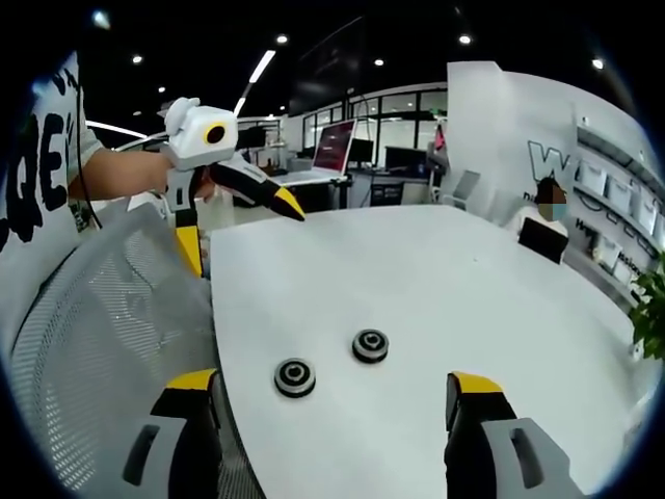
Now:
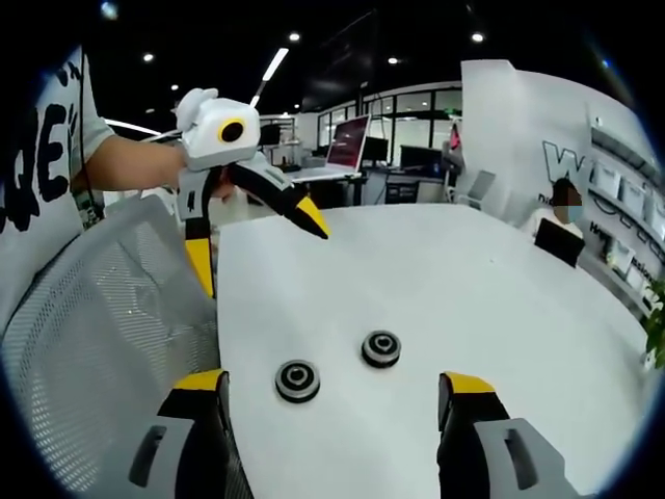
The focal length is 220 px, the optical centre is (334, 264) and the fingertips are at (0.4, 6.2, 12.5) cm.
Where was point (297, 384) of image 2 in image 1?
[295, 380]
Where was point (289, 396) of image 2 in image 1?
[287, 391]
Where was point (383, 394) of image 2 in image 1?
[374, 390]
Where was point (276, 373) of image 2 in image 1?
[275, 370]
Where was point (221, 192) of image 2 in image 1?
[203, 192]
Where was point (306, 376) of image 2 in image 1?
[302, 373]
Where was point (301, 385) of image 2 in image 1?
[299, 381]
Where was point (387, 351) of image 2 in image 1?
[375, 348]
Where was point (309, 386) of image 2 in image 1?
[306, 382]
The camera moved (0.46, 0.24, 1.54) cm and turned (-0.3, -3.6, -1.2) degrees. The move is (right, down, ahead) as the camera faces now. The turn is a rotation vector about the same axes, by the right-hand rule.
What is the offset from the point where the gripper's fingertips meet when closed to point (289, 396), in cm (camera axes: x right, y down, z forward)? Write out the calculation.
In image 1: (287, 391)
Lens distortion: too large to triangulate
Depth by eye ≈ 17.0 cm
Right of the camera ≈ -4.1 cm
Down from the camera ≈ 11.9 cm
Offset = (right, down, depth) - fingertips = (-4.1, 11.9, 17.0) - (0.4, 6.2, 12.5) = (-4.5, 5.7, 4.5) cm
If I closed now, would that point be between the fingertips? no
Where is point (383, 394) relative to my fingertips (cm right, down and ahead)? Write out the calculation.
In image 1: (374, 390)
Lens distortion: too large to triangulate
Depth by eye ≈ 18.4 cm
Right of the camera ≈ 4.8 cm
Down from the camera ≈ 12.6 cm
Offset = (right, down, depth) - fingertips = (4.8, 12.6, 18.4) - (0.4, 6.2, 12.5) = (4.4, 6.4, 5.9) cm
If I closed now, would that point be between the fingertips? no
